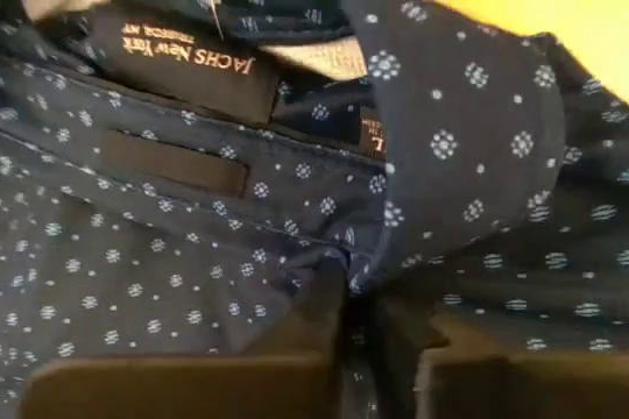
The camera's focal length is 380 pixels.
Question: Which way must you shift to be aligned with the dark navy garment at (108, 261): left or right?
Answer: left

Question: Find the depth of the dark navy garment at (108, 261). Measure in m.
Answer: approx. 0.142 m

